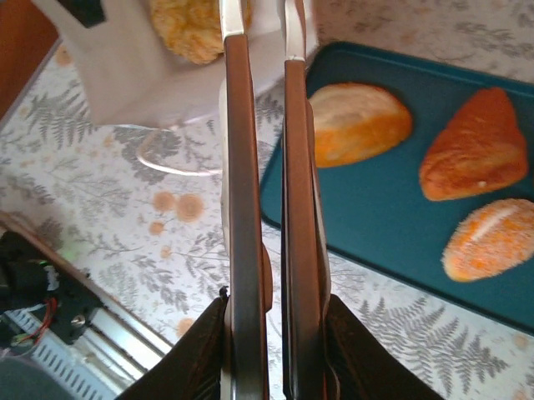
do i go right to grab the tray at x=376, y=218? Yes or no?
yes
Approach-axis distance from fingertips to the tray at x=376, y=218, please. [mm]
267 mm
